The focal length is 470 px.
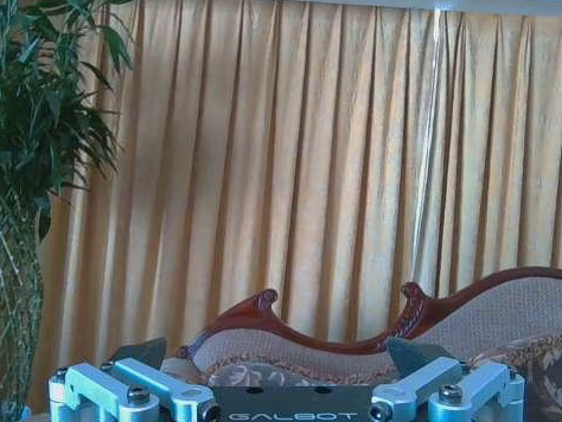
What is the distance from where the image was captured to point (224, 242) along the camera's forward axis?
7.929 ft

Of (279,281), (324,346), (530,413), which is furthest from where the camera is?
(279,281)

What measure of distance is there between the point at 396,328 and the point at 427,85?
1.302 m

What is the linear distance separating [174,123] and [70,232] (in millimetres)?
792

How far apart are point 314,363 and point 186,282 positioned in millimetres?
940

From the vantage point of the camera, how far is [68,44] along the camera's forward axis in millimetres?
1843

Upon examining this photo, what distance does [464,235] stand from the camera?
2.433 meters

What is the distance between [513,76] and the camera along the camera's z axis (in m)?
2.510

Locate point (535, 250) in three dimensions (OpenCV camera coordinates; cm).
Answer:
(129.1, 20.5, 242.9)

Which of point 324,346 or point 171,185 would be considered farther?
point 171,185

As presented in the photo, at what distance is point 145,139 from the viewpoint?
243.7cm

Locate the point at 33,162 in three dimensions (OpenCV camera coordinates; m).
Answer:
(-0.918, -0.179, 1.689)

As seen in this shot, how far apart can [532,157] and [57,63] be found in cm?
229.0

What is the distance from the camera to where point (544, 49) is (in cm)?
252.5

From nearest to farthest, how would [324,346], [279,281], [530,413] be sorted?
1. [530,413]
2. [324,346]
3. [279,281]

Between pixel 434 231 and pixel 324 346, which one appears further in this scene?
pixel 434 231

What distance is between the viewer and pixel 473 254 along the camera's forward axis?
243.7 centimetres

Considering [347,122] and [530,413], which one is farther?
[347,122]

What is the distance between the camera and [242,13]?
2.496 metres

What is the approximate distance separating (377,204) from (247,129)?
77.2cm

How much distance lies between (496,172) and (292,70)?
46.18 inches

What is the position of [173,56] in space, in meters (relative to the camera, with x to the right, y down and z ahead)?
(-0.567, -0.813, 2.474)

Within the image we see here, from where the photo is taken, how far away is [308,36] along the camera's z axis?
2490mm
